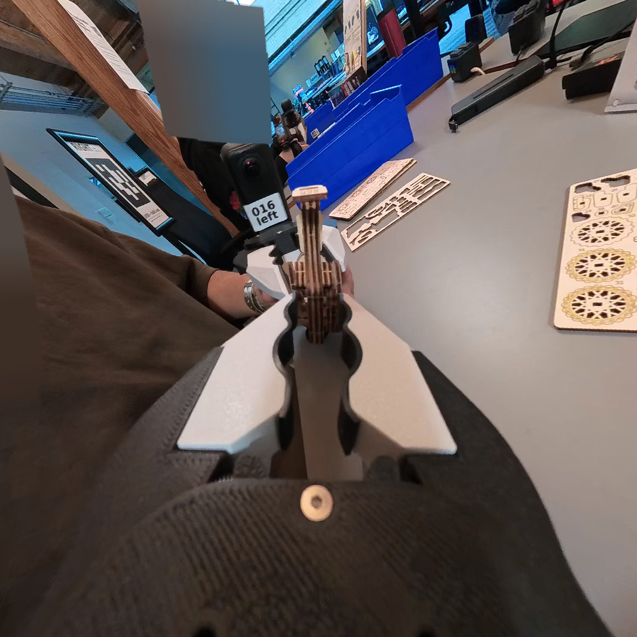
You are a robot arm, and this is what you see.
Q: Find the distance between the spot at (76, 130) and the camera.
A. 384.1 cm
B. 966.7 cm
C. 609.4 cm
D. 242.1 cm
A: A.
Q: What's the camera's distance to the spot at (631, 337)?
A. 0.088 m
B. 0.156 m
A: B.
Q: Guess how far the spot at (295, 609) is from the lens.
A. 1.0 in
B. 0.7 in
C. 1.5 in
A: C.
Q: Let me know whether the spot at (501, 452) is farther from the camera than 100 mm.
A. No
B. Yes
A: A.
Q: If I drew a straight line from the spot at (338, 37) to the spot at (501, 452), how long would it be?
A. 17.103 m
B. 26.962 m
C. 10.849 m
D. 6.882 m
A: D.
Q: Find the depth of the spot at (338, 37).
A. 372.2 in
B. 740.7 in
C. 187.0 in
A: C.
